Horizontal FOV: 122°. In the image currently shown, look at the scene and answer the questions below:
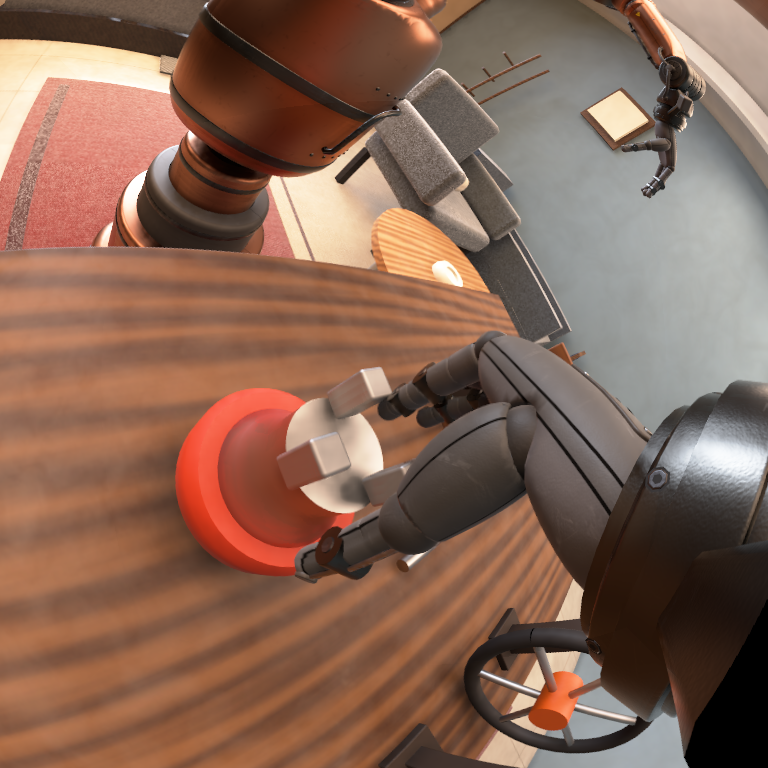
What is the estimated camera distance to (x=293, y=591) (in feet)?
0.846

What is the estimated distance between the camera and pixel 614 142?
2422 millimetres

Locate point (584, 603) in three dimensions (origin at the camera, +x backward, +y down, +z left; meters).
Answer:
(-0.047, 0.037, -0.034)

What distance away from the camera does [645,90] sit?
2053 millimetres

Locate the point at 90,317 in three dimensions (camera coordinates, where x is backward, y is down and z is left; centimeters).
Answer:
(-22.1, -5.4, 23.9)

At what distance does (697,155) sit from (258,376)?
159.73 inches

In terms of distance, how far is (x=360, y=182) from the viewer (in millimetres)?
2515

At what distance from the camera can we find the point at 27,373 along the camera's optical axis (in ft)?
0.558

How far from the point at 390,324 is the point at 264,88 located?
394 mm

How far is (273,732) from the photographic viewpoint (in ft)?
0.588

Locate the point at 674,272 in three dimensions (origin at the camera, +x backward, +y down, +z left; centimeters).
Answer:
(-239.5, -100.6, -262.1)

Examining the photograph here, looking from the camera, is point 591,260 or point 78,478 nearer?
point 78,478

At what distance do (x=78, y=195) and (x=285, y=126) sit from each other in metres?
1.204

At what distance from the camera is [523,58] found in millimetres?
2739

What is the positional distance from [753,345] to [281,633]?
3.822 meters

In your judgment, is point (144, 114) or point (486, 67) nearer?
point (144, 114)

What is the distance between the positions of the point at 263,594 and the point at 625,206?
379.5 centimetres

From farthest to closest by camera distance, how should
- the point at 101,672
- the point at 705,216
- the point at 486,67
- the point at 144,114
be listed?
the point at 486,67 → the point at 705,216 → the point at 144,114 → the point at 101,672

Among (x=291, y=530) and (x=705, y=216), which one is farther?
(x=705, y=216)

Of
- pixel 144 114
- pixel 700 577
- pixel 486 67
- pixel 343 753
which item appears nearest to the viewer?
pixel 700 577

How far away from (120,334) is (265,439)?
0.179 meters

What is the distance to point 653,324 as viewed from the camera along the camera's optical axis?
8.565 ft

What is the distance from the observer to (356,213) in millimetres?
2245
